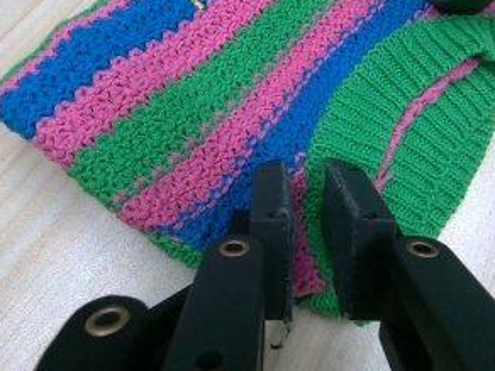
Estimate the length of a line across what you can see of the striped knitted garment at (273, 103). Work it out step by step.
True size ≈ 13.4 cm
Opposite edges: (57, 27), (473, 174)
Size in the image = sqrt((473 - 57)^2 + (174 - 27)^2) = 441 px
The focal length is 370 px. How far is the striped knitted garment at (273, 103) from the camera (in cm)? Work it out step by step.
Distance = focal length * true size / size in the image = 370 * 13.4 / 441 = 11.2 cm
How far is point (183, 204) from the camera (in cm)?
9.0
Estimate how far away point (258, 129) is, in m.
0.098
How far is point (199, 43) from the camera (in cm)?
10.4
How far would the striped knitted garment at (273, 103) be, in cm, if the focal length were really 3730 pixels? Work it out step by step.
Distance = focal length * true size / size in the image = 3730 * 13.4 / 441 = 113.3 cm
